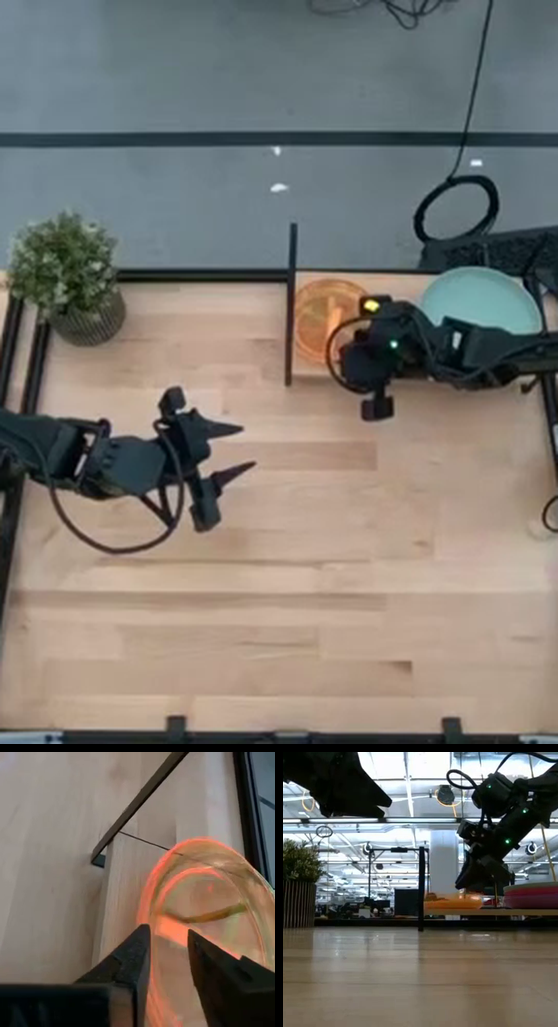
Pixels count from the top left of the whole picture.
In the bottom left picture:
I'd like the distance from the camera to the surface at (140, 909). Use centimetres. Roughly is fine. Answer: 15 centimetres
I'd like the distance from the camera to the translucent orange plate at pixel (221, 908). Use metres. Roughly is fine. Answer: 0.19 metres
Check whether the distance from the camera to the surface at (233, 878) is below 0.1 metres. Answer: nope
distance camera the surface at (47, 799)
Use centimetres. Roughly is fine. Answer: 21 centimetres
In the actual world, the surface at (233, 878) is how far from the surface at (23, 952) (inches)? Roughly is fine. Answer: 7 inches
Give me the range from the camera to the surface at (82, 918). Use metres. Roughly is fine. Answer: 0.19 metres
